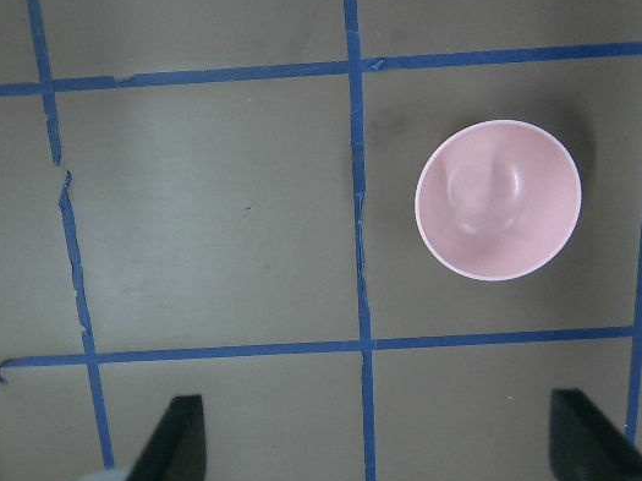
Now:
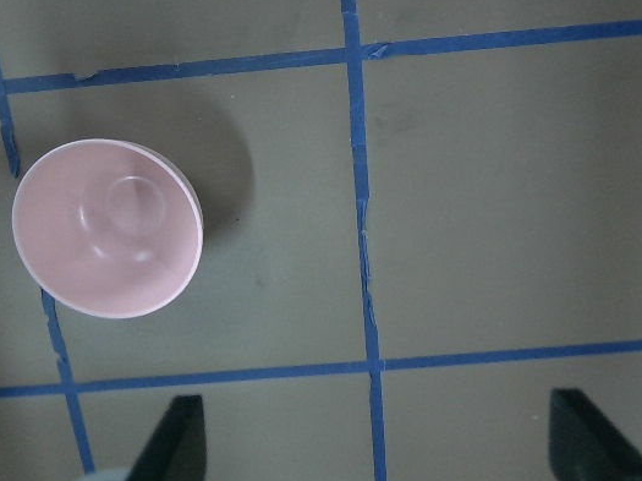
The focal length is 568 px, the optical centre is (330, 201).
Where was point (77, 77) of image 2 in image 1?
[116, 79]
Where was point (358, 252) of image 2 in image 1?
[355, 240]
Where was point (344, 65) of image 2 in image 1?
[346, 75]
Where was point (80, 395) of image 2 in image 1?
[100, 366]
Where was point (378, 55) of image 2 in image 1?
[376, 68]
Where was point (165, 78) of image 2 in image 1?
[192, 83]
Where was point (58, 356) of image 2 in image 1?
[83, 328]
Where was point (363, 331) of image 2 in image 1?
[357, 312]
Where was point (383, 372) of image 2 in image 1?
[374, 351]
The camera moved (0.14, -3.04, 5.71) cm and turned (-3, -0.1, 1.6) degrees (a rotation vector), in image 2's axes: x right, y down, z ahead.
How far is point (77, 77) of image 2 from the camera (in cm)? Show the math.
In image 1: (116, 79)
Lens distortion: small
With the camera's turn undone = (116, 79) rotated by (3, 0.1, -1.6) degrees = (111, 54)
Parallax in x = 111 - 77 = 34 px
Pixels from centre = 111 - 330 = -219 px
Depth = (focal length * move right - pixels from centre * move ahead) / parallax = (568 * 0.14 - (-219) * 5.71) / 34 = (79.52 - (-1250.49)) / 34 = 1330.01 / 34 = 39.1 cm
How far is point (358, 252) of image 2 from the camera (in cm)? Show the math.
In image 1: (355, 240)
Lens distortion: small
With the camera's turn undone = (355, 240) rotated by (3, 0.1, -1.6) degrees = (357, 209)
Parallax in y = 209 - 252 = -43 px
Pixels from centre = 209 - 201 = 8 px
Depth = (focal length * move down - pixels from centre * move ahead) / parallax = (568 * (-3.04) - 8 * 5.71) / (-43) = (-1726.72 - 45.68) / (-43) = -1772.4 / (-43) = 41.2 cm
